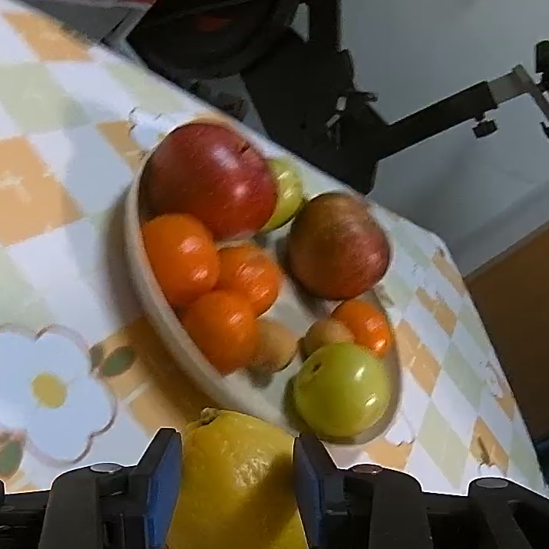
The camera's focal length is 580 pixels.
Which way would you flick the round yellow citrus fruit near <235, 529>, right or left from the camera's view, to shrink its gap to the brown fruit near <337, 245>?
A) left B) right
Answer: B
If you're looking at the green apple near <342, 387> in the image and want to look at the round yellow citrus fruit near <235, 529> next, which way do you shift your gaze, right or left?
A) left B) right
Answer: A
